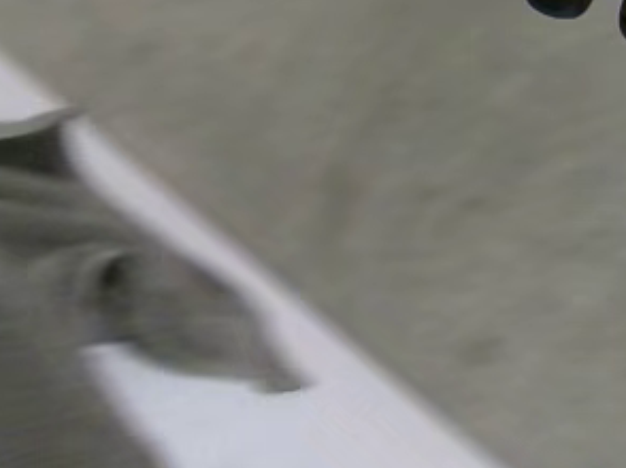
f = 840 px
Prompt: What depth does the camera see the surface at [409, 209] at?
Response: Measured from the camera, the surface at [409, 209] is 71.5 cm away.

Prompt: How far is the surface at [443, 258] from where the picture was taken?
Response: The distance from the camera to the surface at [443, 258] is 70.7 cm.

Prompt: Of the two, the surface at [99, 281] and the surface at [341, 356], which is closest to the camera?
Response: In the depth comparison of the surface at [99, 281] and the surface at [341, 356], the closer one is the surface at [99, 281].

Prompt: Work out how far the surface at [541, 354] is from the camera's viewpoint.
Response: The scene depth at the surface at [541, 354] is 68.1 cm.

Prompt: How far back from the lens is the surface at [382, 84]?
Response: The surface at [382, 84] has a depth from the camera of 71.5 cm.

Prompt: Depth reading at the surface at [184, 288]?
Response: The surface at [184, 288] is at a depth of 64.6 cm.

